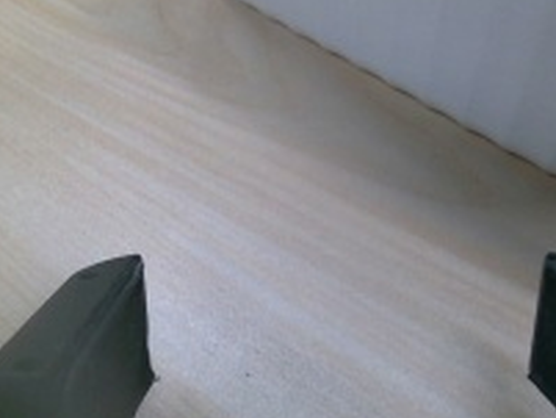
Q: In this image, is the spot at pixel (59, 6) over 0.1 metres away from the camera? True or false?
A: true
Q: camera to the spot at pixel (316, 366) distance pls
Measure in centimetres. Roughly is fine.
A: about 12 centimetres
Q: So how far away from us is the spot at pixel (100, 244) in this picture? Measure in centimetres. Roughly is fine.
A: about 14 centimetres
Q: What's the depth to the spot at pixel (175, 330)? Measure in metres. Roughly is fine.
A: about 0.12 metres
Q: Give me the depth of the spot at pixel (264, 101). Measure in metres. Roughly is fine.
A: about 0.16 metres
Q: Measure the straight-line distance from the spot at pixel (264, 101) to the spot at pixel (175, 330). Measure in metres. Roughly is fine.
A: about 0.07 metres
